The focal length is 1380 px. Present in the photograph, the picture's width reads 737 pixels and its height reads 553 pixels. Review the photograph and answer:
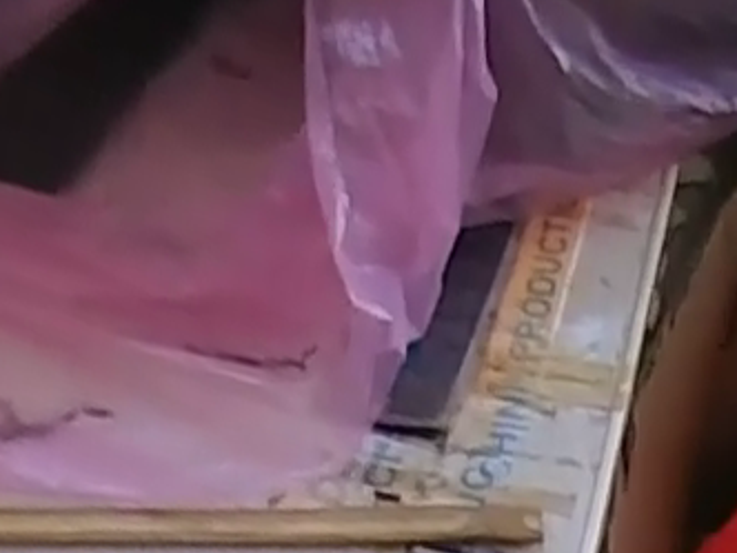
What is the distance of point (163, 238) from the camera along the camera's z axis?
59.9 centimetres

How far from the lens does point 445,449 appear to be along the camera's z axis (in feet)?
1.79

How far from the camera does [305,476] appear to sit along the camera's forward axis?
1.750 ft

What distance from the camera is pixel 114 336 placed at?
0.58 m

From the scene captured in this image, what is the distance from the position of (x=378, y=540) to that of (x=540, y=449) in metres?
0.08

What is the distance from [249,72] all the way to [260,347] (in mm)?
197

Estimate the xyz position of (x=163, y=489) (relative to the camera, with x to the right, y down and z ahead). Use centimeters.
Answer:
(-7.9, 8.2, 53.7)

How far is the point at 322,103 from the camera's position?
558mm

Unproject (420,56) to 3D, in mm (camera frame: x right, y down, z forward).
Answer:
(22, -90, 565)

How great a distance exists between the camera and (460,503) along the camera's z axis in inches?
20.72

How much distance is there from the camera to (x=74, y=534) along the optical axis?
0.53m

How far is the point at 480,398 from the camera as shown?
0.56 m

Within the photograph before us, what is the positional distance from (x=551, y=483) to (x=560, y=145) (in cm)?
15.1

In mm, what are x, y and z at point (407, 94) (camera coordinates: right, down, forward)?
(16, -74, 558)

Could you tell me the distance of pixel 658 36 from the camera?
0.61 meters

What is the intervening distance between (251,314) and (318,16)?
5.05 inches

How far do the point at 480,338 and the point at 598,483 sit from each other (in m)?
0.09
